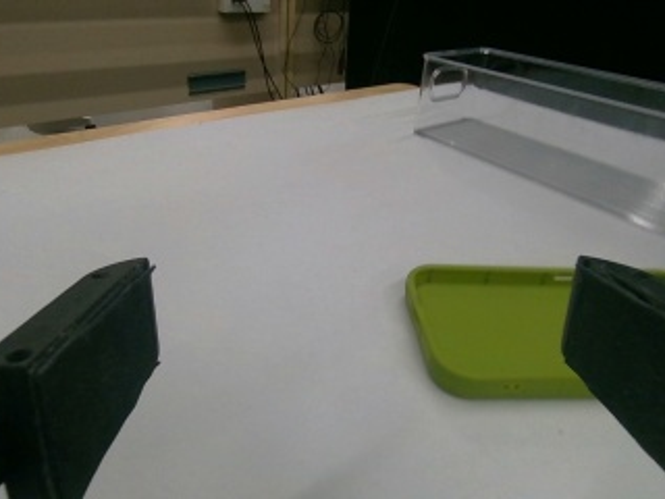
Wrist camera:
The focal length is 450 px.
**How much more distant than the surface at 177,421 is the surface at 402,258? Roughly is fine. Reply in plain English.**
10 centimetres more distance.

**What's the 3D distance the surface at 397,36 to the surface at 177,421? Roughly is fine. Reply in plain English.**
Looks like 143 centimetres.

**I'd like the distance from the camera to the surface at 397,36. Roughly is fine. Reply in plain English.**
Around 138 centimetres.

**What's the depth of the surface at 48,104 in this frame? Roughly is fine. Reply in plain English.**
It's about 123 centimetres away.

